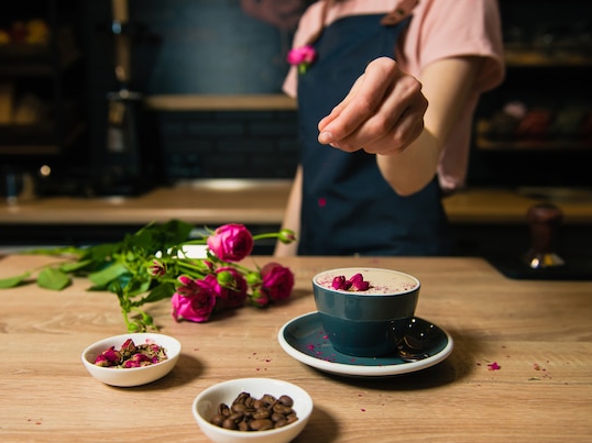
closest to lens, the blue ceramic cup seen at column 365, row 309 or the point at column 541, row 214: the blue ceramic cup seen at column 365, row 309
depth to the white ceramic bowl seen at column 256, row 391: 681 mm
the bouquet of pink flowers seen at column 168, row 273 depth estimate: 916 mm
